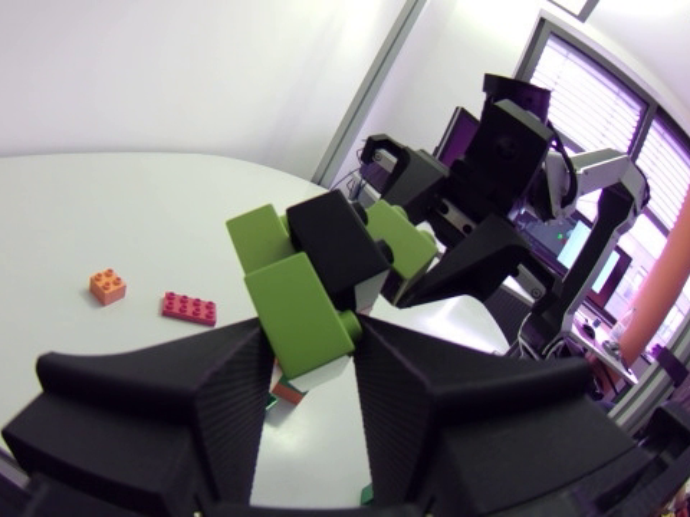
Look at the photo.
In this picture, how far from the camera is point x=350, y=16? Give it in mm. 969 millimeters
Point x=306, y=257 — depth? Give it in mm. 93 millimeters
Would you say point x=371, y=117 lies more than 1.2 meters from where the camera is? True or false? True
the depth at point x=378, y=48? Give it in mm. 1274 millimeters
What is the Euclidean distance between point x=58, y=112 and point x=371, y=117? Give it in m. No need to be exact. 1.67 meters
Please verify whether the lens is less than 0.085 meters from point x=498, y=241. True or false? False
